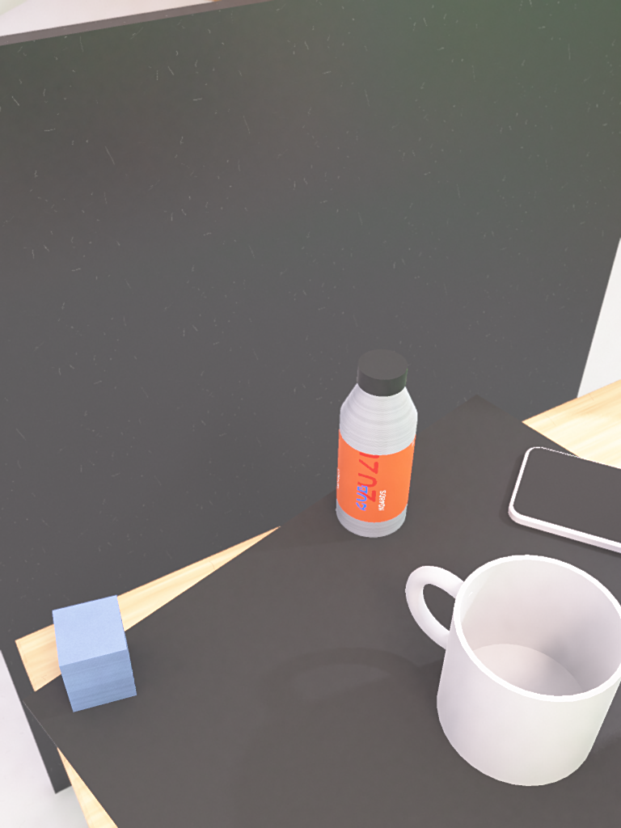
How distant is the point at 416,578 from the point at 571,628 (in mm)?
92

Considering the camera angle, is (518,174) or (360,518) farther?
(518,174)

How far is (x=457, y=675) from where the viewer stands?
1.489ft

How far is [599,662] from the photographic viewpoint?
1.584 feet

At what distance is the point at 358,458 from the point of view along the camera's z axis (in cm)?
55.5

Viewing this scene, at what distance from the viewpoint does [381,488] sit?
56.8 cm

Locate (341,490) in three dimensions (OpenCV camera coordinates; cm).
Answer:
(2.1, 5.1, 58.9)

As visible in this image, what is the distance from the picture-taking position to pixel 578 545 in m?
0.596

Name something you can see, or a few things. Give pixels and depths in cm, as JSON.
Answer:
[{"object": "mug", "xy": [530, 649], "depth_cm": 52.9}]

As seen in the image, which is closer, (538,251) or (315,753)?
(315,753)

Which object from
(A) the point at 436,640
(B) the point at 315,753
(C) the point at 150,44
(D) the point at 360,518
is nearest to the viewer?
(B) the point at 315,753

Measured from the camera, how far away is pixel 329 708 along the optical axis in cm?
50.3

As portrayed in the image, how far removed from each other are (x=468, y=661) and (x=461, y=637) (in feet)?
0.040

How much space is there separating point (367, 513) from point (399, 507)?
0.022 meters

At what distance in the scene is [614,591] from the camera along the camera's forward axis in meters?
0.567

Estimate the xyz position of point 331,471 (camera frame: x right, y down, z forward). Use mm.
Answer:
(27, 72, 1107)

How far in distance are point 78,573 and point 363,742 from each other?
565 mm

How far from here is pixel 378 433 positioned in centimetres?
53.9
